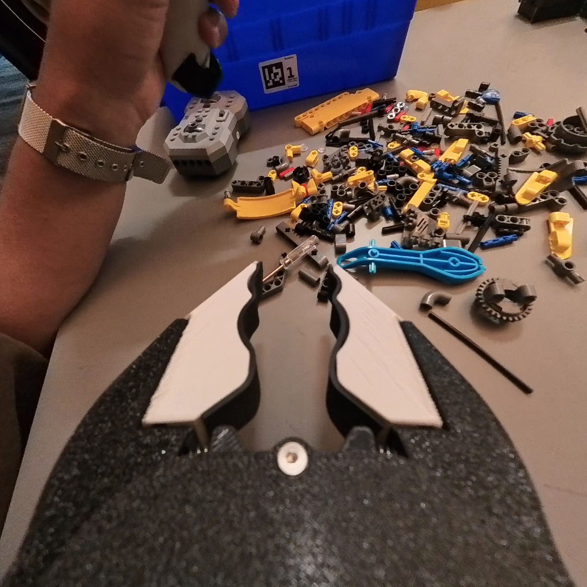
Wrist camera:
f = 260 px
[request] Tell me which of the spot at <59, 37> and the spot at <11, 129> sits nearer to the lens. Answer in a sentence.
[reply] Measured from the camera, the closer of the spot at <59, 37> and the spot at <11, 129> is the spot at <59, 37>.
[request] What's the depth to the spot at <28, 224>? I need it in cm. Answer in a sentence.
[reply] The distance between the lens and the spot at <28, 224> is 17.2 cm.
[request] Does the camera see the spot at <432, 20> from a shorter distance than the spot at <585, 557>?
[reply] No
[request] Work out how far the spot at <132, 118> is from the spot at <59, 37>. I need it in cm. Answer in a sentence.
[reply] The distance of the spot at <132, 118> from the spot at <59, 37> is about 4.1 cm.
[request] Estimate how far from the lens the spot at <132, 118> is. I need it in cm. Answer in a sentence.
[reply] From the look of it, the spot at <132, 118> is 16.7 cm from the camera.
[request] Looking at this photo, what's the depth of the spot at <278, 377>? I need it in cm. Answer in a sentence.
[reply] The distance between the lens and the spot at <278, 377> is 16.8 cm.
